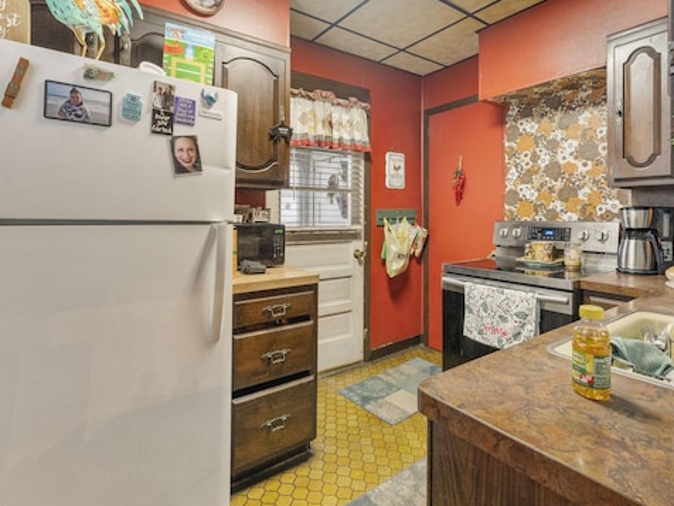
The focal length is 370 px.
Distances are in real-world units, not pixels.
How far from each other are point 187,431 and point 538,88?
8.60ft

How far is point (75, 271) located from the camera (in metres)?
1.14

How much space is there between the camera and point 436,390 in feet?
2.04

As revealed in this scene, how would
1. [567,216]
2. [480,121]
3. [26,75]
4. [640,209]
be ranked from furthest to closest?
[480,121] → [567,216] → [640,209] → [26,75]

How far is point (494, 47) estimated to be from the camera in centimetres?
238

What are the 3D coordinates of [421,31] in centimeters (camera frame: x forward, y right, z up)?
(251, 61, 159)

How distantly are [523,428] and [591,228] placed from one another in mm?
2094

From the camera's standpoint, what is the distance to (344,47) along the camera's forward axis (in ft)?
9.26

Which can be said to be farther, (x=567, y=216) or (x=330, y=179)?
(x=330, y=179)

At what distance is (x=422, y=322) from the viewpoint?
11.5 feet

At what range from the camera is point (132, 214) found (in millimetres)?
1213

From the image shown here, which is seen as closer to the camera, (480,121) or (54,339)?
(54,339)

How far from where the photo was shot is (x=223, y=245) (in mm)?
1375

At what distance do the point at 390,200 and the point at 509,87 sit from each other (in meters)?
1.31

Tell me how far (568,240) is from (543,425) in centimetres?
208

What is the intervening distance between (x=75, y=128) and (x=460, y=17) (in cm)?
232

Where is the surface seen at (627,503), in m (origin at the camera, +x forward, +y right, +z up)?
(0.37, 0.31, -0.26)

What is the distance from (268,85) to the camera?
2.03 meters

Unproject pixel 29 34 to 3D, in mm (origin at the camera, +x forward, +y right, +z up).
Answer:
(1197, -964, 691)

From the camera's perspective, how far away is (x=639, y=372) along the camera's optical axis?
745mm

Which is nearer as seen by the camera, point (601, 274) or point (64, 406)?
point (64, 406)

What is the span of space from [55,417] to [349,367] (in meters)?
2.20

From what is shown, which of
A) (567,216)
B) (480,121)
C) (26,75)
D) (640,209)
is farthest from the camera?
(480,121)
